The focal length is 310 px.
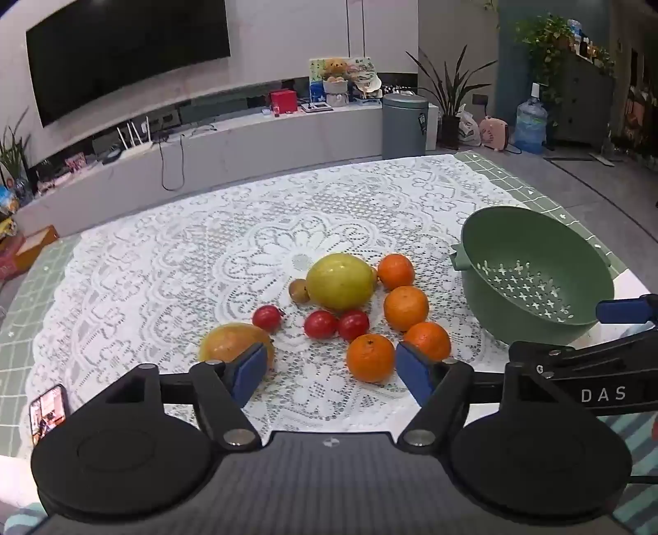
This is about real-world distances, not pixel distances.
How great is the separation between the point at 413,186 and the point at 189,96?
60.04 inches

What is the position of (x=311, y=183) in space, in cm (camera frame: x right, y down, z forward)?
(-3.6, -17.7, 57.9)

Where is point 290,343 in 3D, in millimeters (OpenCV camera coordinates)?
(-41, 71, 308)

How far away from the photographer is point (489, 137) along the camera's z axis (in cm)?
186.6

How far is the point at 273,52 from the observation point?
1383 mm

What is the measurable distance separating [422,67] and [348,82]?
547 mm

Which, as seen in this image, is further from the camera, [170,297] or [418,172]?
[418,172]

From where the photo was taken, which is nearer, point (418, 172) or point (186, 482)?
point (186, 482)

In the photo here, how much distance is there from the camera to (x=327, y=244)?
429 millimetres

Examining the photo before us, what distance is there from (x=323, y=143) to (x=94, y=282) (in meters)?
1.443

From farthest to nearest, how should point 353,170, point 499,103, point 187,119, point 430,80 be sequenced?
point 499,103 > point 430,80 > point 187,119 > point 353,170

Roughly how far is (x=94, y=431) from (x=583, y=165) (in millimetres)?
3029

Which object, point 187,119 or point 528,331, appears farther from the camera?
point 187,119

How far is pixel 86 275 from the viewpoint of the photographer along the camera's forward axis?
16.24 inches

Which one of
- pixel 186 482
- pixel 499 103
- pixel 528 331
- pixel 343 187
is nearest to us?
pixel 186 482

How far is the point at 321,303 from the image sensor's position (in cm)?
31.0

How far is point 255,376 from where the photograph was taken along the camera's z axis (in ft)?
0.395

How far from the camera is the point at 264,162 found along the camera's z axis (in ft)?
5.107

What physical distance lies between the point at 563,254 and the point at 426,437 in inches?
15.12

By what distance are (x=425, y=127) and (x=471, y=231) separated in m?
1.375

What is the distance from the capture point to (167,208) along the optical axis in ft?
1.831

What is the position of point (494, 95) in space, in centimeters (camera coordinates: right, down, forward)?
(131.9, -143.8, 189.6)

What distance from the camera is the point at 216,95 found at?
1484mm
